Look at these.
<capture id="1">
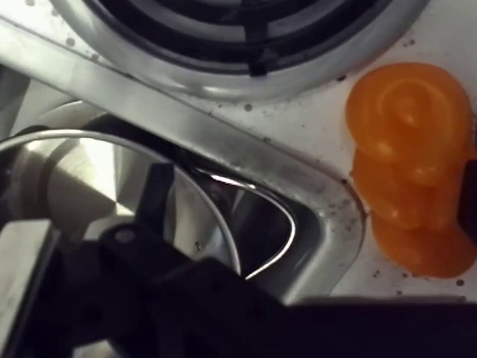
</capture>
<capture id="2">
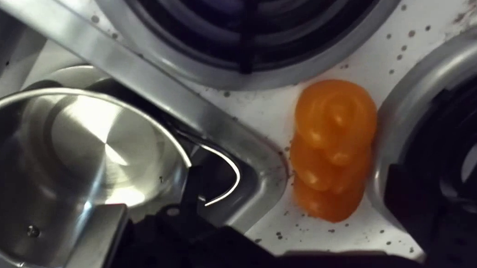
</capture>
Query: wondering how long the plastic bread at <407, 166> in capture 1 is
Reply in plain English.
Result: The estimated length of the plastic bread at <407, 166> in capture 1 is 7.0 cm.
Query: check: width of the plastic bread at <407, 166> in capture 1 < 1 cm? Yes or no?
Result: No.
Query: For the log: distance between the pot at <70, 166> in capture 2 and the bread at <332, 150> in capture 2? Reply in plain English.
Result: The distance separating the pot at <70, 166> in capture 2 and the bread at <332, 150> in capture 2 is roughly 18.5 cm.
